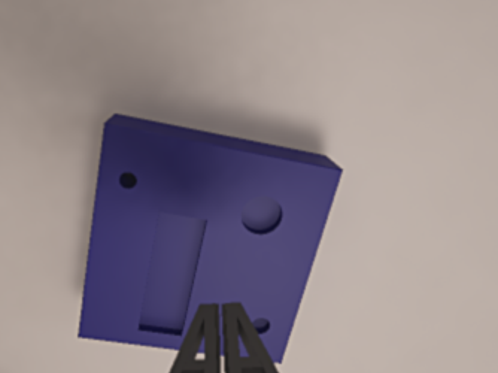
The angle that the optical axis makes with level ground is 70 deg.
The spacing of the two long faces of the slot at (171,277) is 0.7 inches.
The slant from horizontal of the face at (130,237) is 0 deg.
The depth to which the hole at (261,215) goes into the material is 0.2 inches.
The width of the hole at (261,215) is 0.6 inches.
